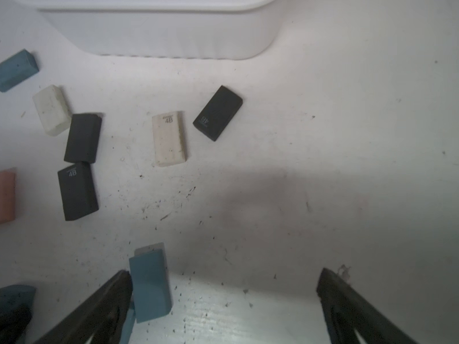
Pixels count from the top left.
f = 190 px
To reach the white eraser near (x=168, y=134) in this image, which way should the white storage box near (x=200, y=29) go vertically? down
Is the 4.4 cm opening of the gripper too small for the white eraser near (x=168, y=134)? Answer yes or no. no
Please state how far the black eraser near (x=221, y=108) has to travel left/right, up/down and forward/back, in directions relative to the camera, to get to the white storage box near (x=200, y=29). 1.7 cm left / 5.2 cm up / 2.3 cm back
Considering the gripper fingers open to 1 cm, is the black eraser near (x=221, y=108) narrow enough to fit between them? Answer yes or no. no
